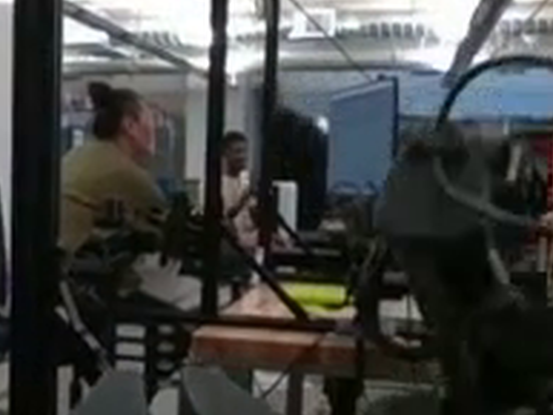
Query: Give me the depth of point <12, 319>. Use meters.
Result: 0.759 meters
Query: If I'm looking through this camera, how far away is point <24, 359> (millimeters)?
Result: 766 millimeters
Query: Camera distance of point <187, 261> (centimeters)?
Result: 264.1 centimeters
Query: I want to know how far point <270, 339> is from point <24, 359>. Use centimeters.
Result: 125.3 centimeters
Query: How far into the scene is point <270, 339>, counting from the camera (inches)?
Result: 78.5 inches
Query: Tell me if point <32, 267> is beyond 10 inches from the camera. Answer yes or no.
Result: yes
